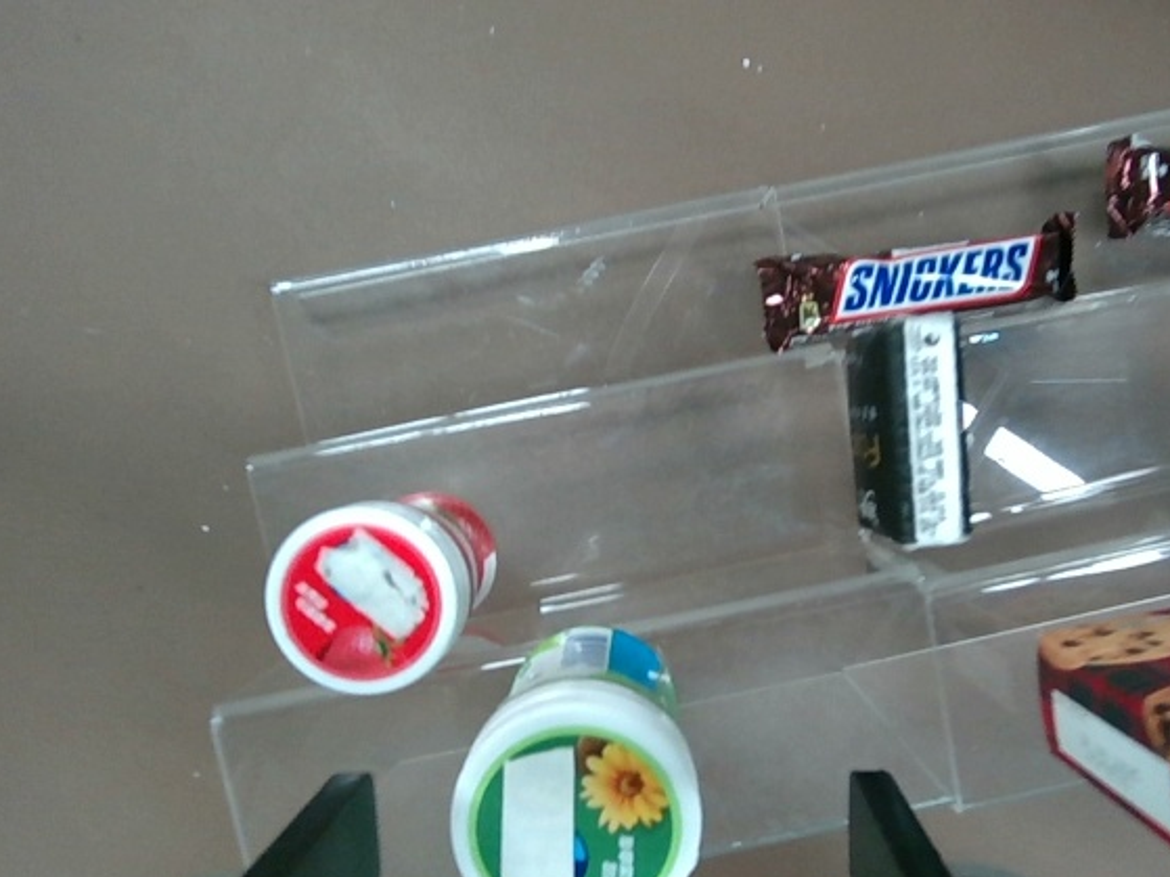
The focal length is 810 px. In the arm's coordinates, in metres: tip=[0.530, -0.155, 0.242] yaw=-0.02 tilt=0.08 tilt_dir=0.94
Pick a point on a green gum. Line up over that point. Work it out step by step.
Green gum: at (574, 811)
Spot straight below the gripper: (618, 748)
Offset right in the picture ≈ -0.010 m
Offset up in the picture ≈ -0.013 m
Picture right, in the arm's axes = (cos(yaw), sin(yaw)) = (cos(-0.02), sin(-0.02)) = (1.000, -0.020)
Picture up, in the arm's axes = (-sin(yaw), cos(yaw)) = (0.020, 1.000)
Move = offset right × picture right + offset up × picture up = -0.010 × (1.000, -0.020) + (-0.013) × (0.020, 1.000) = (-0.010, -0.013) m
New position = tip + move = (0.530, -0.155) + (-0.010, -0.013) = (0.520, -0.168) m
Distance to move = √((-0.010)² + (-0.013)²) = 0.016 m
Lined up already (within 0.02 m)? 0.016 < 0.02, so yes
